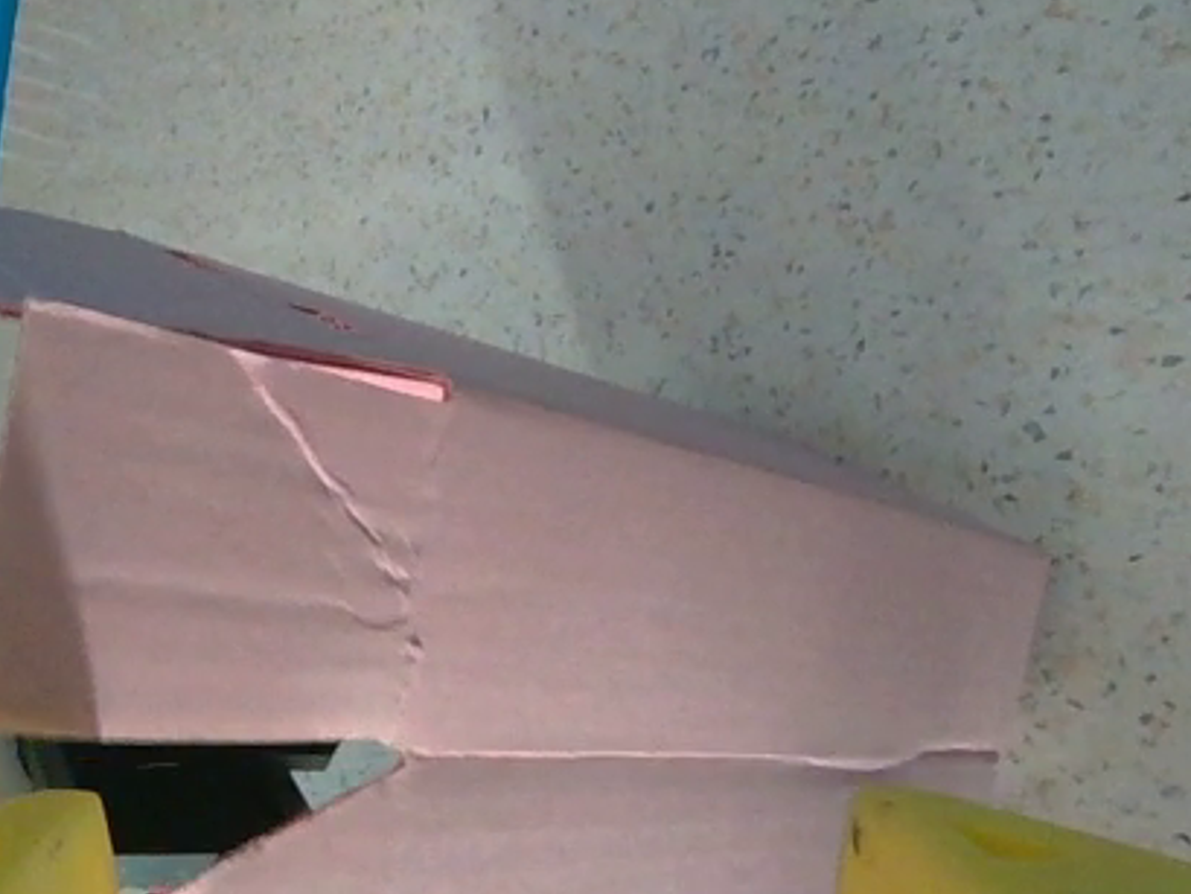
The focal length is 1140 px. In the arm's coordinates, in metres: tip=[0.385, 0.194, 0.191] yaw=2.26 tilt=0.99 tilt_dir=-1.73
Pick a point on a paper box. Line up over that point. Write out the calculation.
Paper box: at (636, 633)
Where the gripper would land: (1147, 745)
Gap right in the image ≈ -0.019 m
Gap up in the image ≈ 0.019 m
Image right, in the arm's axes = (cos(yaw), sin(yaw)) = (cos(2.26), sin(2.26)) = (-0.636, 0.772)
Image up, in the arm's axes = (-sin(yaw), cos(yaw)) = (-0.772, -0.636)
Move = gap right × image right + gap up × image up = -0.019 × (-0.636, 0.772) + 0.019 × (-0.772, -0.636) = (-0.003, -0.027) m
Goal = tip + move = (0.385, 0.194) + (-0.003, -0.027) = (0.382, 0.167) m
Distance to move = √((-0.003)² + (-0.027)²) = 0.027 m
Lined up already (within 0.02 m)? 0.027 ≥ 0.02, so no
